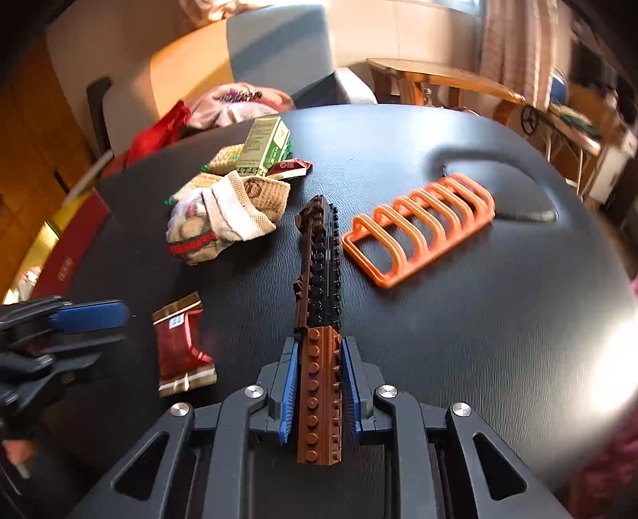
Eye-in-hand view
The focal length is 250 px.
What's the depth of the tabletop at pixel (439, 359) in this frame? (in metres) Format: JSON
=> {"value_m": 0.121}
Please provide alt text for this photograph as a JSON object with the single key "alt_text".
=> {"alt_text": "A gripper with blue-lined jaws holds a brown and black toy-brick bar over a dark surface, near an orange slotted rack, knitted fabric and small packages."}
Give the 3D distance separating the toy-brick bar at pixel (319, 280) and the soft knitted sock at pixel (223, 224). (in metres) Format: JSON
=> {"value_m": 0.084}
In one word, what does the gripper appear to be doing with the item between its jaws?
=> Grasping
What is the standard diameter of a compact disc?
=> A standard compact disc is 120 millimetres in diameter.
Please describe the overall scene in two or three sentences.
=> A gripper reaches over a dark, rounded surface and holds a bar built from brown and black toy bricks. An orange slotted rack lies to the right, while a knitted item, a small green and white box and a red wrapped packet lie to the left. Seating with fabric items and a wooden table can be seen in the background.
